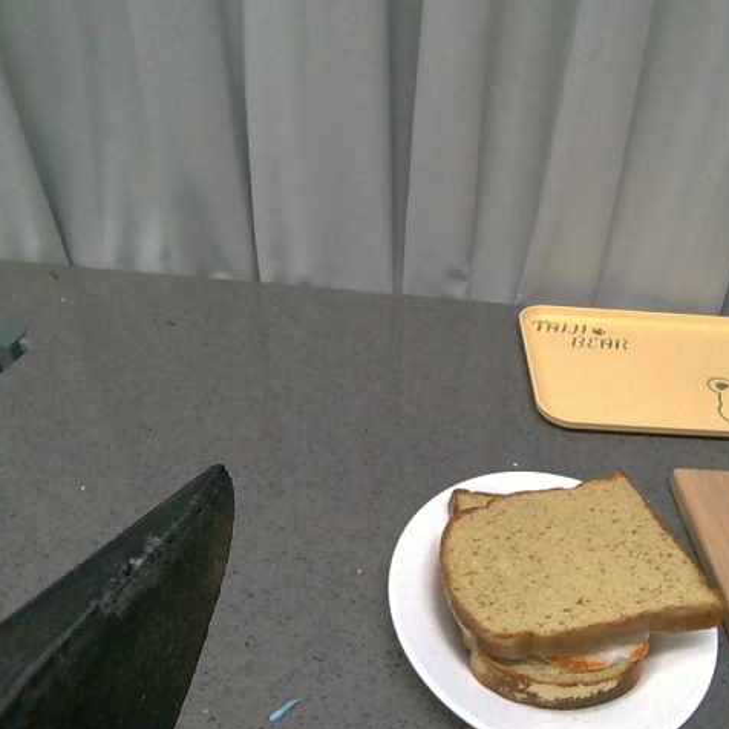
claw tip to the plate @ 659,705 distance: 292 millimeters
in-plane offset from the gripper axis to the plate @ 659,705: right: 114 millimeters / down: 243 millimeters
